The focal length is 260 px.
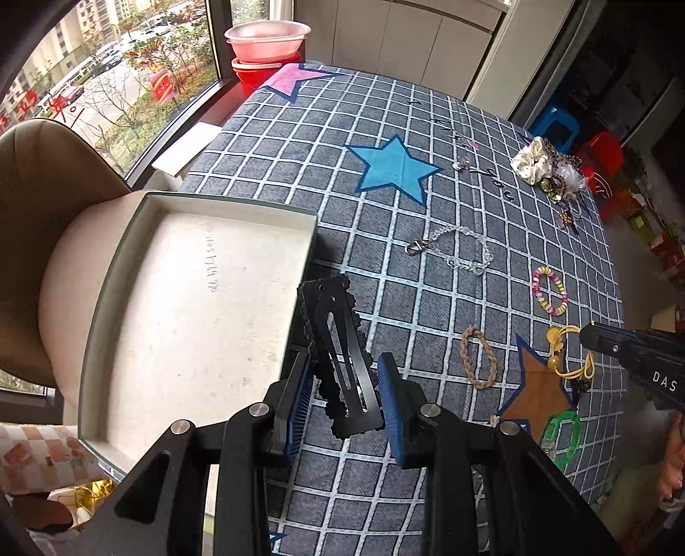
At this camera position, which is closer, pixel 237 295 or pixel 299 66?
pixel 237 295

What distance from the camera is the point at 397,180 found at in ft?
0.997

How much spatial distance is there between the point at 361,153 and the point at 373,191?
6.9cm

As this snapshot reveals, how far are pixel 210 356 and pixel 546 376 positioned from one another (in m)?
0.373

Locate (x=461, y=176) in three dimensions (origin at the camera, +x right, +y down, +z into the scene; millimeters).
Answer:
(165, -166, 326)

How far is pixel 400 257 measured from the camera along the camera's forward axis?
0.270m

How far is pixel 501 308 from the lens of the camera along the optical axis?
0.265 meters

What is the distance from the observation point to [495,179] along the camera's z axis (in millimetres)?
336

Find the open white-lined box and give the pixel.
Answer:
(192, 324)

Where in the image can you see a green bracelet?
(560, 431)

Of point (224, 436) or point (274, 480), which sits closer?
point (224, 436)

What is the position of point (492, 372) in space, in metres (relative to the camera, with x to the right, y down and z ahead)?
(0.152, 0.083, 0.234)

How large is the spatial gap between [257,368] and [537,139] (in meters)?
0.535

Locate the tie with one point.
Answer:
(566, 354)

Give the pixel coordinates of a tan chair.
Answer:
(43, 179)

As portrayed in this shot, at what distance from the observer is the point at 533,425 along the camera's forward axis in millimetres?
222

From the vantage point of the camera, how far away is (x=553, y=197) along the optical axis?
1.126 feet

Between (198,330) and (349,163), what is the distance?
0.857 feet

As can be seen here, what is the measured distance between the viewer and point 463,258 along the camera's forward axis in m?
0.279

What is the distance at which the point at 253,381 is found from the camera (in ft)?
0.697

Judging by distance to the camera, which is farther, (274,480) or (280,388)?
(274,480)

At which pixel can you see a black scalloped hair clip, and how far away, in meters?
(338, 342), 0.126 meters
